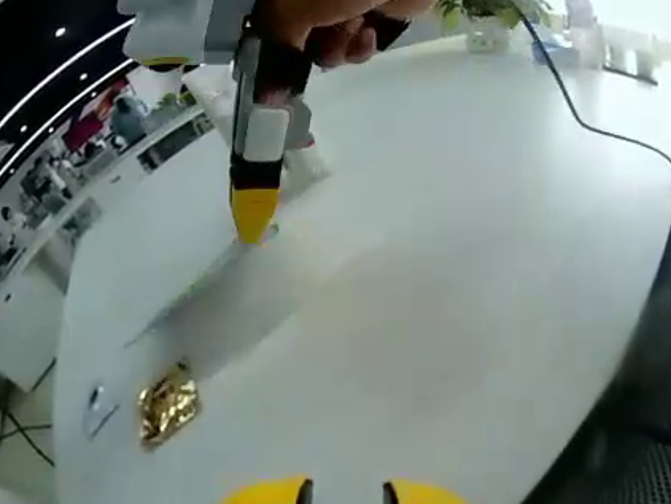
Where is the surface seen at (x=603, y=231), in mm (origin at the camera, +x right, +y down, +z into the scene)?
(204, -29, 200)

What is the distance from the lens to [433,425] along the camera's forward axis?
0.146 meters

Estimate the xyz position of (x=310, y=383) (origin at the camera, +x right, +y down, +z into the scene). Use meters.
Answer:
(-0.015, 0.078, 0.190)

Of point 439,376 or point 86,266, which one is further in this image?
point 86,266

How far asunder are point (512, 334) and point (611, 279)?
89 millimetres

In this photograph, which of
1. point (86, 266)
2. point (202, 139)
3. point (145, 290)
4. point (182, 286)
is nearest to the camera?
point (182, 286)

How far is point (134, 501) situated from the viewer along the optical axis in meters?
0.159

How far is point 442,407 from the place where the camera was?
15.2cm

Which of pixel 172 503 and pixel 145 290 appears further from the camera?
pixel 145 290

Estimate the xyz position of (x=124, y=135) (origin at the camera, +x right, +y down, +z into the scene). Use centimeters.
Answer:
(-253.6, -157.5, 338.8)

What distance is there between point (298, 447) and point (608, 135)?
476mm

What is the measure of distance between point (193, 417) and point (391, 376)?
0.142 metres

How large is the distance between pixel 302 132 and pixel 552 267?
0.179m

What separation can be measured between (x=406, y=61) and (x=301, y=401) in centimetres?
105.3

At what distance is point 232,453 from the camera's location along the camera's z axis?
0.556ft

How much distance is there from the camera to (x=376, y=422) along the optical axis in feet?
0.520

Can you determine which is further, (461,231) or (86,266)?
(86,266)

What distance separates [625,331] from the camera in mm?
139

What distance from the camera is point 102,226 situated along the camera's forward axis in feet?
2.539

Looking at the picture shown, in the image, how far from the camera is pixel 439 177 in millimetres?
318

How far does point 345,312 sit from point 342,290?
22 mm

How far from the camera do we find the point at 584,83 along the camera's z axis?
0.486 metres

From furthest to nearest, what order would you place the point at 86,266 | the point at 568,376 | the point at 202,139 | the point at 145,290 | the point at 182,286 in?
the point at 202,139
the point at 86,266
the point at 145,290
the point at 182,286
the point at 568,376
